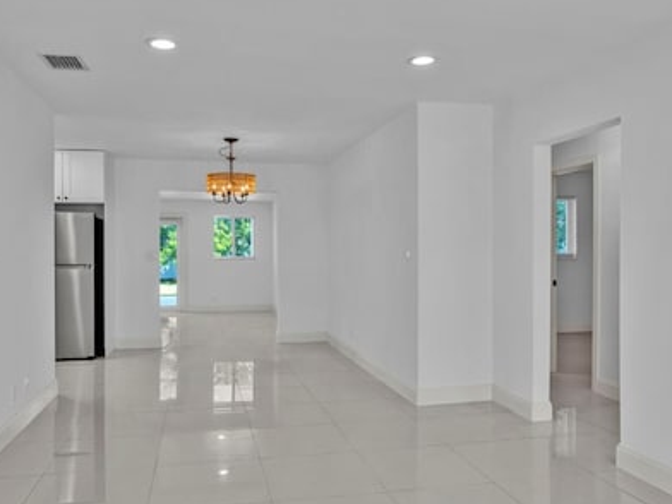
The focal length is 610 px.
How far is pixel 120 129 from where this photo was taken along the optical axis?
6272 mm

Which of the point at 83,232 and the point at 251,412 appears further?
the point at 83,232

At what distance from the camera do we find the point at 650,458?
3.60 metres

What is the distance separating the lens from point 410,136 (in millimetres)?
5493

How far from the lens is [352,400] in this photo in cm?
555

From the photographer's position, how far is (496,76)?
4.50m

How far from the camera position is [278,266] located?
29.4ft

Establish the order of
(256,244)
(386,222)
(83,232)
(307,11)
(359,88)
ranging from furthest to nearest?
(256,244), (83,232), (386,222), (359,88), (307,11)

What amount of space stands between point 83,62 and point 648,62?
137 inches

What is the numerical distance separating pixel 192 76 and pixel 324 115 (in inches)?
65.7

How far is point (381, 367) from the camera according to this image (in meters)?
6.41

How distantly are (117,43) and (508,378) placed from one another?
3.93 meters

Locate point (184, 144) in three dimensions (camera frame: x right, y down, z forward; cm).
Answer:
(-180, -126, 722)

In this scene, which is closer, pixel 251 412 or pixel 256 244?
pixel 251 412

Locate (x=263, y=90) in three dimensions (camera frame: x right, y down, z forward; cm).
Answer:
(-57, -127, 480)

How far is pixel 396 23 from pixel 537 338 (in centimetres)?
272

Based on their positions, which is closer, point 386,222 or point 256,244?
point 386,222

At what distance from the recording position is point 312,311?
29.5ft

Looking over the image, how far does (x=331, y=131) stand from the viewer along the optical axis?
257 inches

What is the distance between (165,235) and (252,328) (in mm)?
4271

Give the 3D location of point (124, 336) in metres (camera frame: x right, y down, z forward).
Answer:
(-2.86, 1.15, 8.20)

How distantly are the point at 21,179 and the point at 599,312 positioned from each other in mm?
4986

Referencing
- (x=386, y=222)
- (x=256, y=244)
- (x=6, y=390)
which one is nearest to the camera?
(x=6, y=390)
